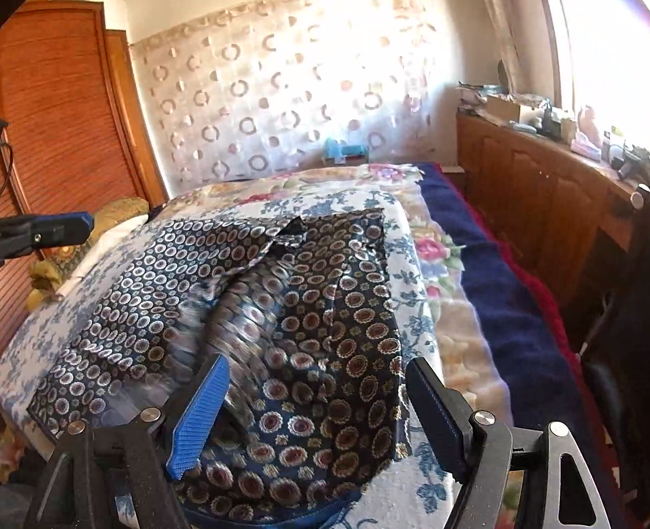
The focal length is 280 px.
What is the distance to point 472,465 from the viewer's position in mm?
53

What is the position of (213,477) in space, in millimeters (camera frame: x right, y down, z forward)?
(-62, 118, 116)

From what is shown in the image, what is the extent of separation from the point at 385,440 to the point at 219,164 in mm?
2303

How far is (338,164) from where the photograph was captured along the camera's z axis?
185.7cm

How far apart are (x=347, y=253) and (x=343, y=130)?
6.224ft

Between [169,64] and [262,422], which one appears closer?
[262,422]

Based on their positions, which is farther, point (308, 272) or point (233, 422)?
point (308, 272)

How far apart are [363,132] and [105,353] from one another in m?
2.050

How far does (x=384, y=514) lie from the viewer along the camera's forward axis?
10.6cm

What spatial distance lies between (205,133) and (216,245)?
6.729 ft

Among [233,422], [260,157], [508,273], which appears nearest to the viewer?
[233,422]

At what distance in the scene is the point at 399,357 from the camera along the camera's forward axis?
6.24 inches

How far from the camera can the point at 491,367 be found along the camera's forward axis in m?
0.413

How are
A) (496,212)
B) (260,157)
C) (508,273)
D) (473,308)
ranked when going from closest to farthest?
(473,308), (508,273), (496,212), (260,157)

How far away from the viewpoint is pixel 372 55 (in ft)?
5.070

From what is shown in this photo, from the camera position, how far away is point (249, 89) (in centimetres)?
172.5

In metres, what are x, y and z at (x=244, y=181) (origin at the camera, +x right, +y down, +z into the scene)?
(-0.441, -0.466, 1.484)

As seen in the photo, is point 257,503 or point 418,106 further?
point 418,106

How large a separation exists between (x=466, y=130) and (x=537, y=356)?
1786 mm

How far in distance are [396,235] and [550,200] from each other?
1103 millimetres

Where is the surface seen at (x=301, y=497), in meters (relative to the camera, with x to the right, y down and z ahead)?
(-0.011, 0.120, 0.109)

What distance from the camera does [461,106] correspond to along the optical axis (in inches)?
65.57

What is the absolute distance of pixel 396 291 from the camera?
9.47 inches
